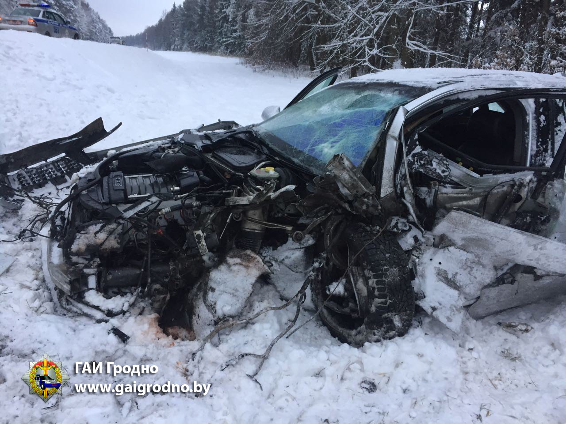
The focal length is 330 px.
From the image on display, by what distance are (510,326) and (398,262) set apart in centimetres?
94

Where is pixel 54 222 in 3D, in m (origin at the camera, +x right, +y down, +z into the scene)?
(-1.75, 0.08, 2.55)

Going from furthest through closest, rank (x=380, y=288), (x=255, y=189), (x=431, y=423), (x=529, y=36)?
(x=529, y=36) → (x=255, y=189) → (x=380, y=288) → (x=431, y=423)

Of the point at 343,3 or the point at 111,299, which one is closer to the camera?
the point at 111,299

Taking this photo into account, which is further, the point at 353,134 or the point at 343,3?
the point at 343,3

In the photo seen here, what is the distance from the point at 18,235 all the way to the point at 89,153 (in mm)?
1174

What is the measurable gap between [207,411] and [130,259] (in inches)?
49.4

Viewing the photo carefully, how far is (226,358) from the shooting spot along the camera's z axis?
87.1 inches

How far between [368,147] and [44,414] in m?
2.56

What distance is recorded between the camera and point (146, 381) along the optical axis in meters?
2.03

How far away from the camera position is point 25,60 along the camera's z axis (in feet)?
23.7

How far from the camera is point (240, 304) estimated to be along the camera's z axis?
95.6 inches

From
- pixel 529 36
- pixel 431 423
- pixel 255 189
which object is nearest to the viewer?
pixel 431 423

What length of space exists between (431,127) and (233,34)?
1148 inches

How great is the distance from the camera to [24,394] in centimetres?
183

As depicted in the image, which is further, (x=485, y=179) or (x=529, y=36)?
(x=529, y=36)

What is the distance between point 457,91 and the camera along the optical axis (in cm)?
244

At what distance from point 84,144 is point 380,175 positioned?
3195 mm

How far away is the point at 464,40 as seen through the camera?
17.1 metres

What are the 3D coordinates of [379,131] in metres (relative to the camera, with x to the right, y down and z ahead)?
(0.72, -0.60, 2.50)

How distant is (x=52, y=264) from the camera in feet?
7.67

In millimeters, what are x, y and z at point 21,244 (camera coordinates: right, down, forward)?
(-2299, 286, 2930)

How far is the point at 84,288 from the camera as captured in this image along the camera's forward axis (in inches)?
93.7
